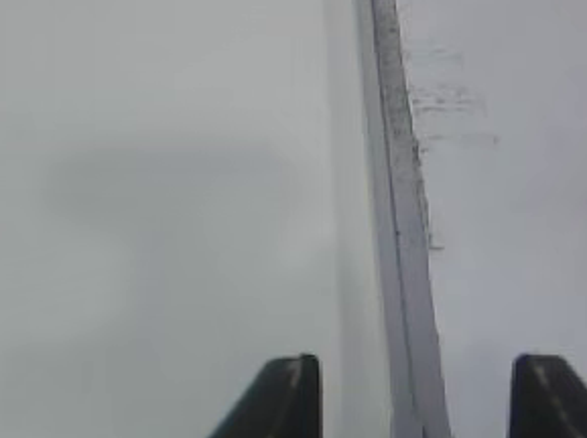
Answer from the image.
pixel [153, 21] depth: 0.453m
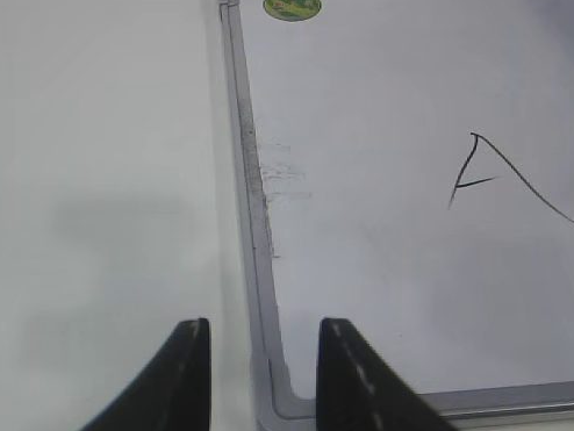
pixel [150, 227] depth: 0.384m
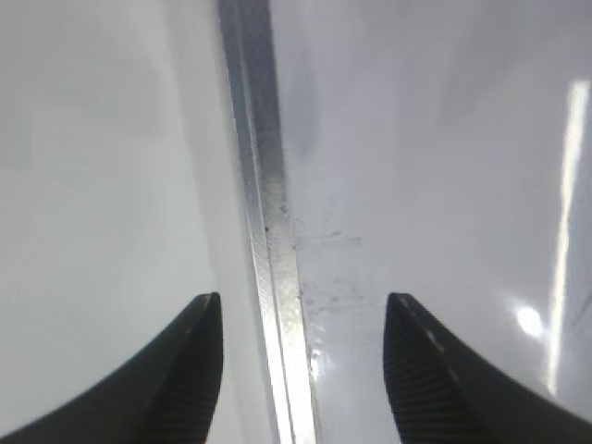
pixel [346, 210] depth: 0.185m
